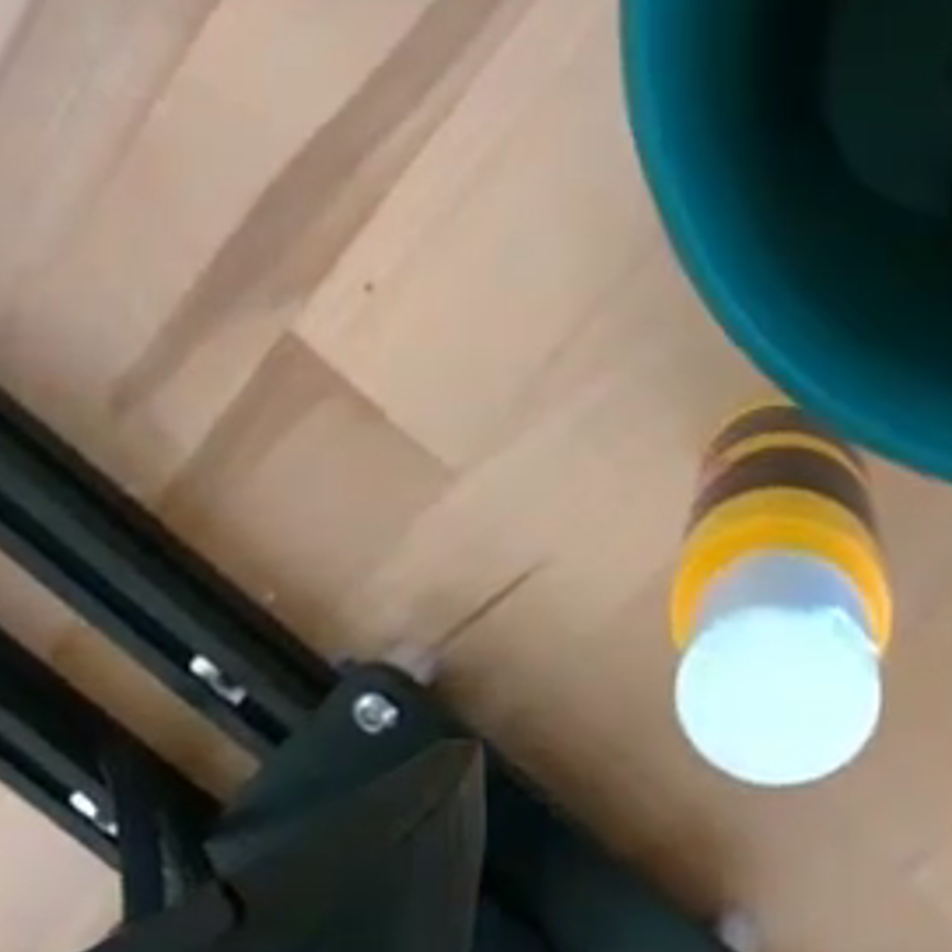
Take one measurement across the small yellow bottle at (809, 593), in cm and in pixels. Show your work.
Physical size ≈ 3.2 cm
Opposite edges: (673, 593), (890, 593)
Size in pixels = 890 − 673 = 217 px
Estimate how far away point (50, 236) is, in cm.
24.1
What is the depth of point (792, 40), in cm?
19.7
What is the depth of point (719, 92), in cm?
12.5
